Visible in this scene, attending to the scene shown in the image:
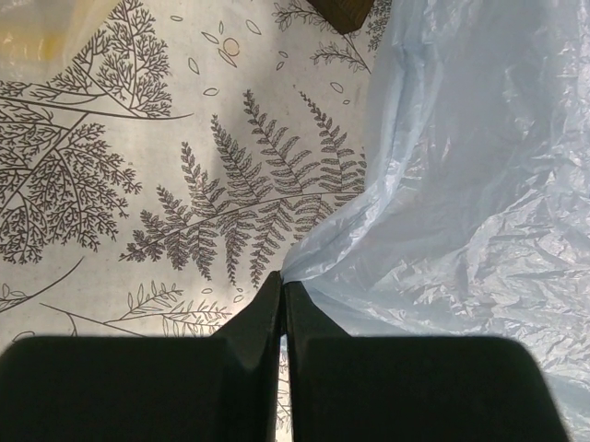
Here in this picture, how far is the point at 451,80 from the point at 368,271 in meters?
0.112

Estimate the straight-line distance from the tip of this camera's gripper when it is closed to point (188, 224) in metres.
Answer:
0.051

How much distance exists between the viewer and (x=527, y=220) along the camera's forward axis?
0.230 m

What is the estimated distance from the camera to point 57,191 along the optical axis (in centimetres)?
14.3

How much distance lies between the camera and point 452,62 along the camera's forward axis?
0.209 meters

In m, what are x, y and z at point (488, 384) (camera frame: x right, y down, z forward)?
(0.016, 0.013, 0.032)

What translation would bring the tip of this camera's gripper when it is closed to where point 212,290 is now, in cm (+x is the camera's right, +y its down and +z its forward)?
(-3.4, 1.2, 3.3)

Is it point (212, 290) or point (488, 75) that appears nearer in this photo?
point (212, 290)

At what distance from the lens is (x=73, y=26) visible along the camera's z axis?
0.423 feet

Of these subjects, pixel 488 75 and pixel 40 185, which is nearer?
pixel 40 185

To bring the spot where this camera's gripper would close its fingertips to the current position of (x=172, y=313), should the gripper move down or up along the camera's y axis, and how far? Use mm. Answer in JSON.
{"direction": "down", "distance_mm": 21}

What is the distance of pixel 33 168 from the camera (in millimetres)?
138

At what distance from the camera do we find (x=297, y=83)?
0.620 ft

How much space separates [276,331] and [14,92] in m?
0.121

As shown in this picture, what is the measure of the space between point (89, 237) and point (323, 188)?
11.1cm

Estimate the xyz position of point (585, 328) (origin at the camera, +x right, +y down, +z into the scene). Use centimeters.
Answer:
(19.1, 7.1, 25.9)

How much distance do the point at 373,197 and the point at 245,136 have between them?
0.067 m

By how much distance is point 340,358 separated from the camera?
0.112ft

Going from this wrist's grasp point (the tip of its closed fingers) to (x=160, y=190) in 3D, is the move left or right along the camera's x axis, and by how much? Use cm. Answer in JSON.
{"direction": "left", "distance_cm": 5.2}

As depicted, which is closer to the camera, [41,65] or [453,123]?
[41,65]

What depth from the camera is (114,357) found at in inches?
1.31

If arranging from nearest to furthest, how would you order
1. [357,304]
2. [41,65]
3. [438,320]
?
[41,65], [357,304], [438,320]

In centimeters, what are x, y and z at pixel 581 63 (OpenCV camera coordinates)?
(16.7, -9.2, 23.2)

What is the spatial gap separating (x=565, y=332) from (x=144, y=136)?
276mm

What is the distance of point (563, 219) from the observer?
23.8 centimetres

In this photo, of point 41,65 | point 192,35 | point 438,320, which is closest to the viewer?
point 41,65

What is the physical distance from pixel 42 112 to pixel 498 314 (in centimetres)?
24.4
